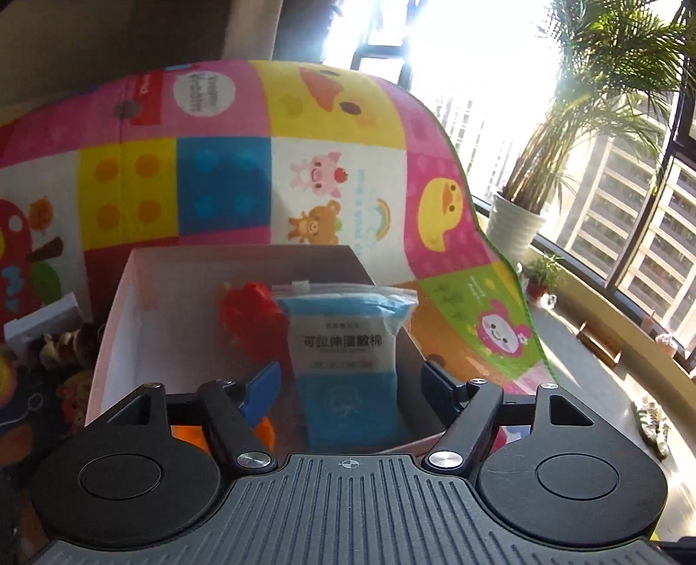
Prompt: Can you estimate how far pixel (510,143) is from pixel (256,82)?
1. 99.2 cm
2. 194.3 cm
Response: 2

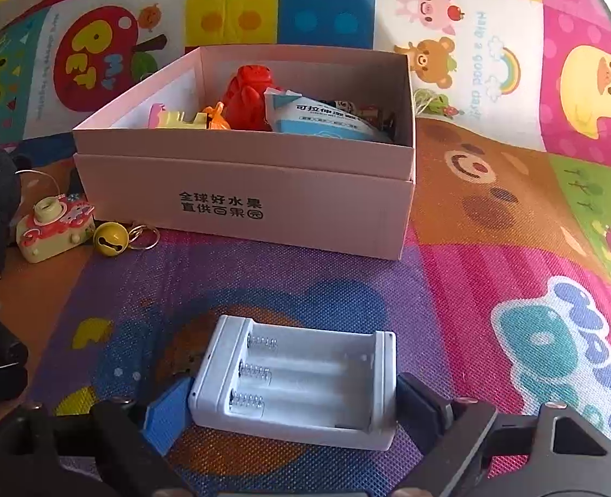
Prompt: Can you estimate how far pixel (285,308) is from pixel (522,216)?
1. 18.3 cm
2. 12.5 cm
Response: 1

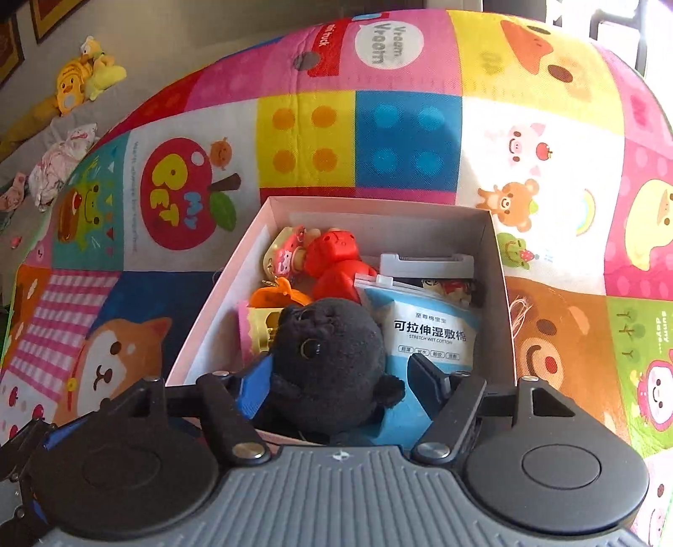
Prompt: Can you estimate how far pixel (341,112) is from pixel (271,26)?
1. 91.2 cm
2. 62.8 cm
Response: 1

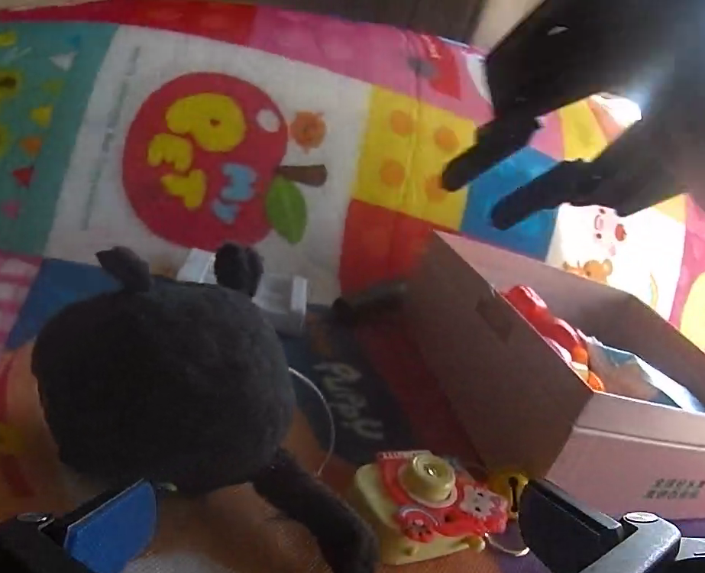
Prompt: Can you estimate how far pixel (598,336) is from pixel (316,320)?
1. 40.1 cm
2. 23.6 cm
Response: 2

